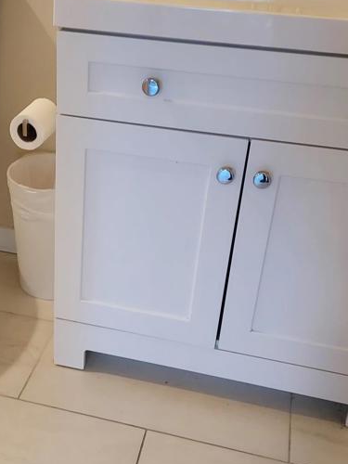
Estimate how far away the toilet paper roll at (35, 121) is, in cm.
140.2
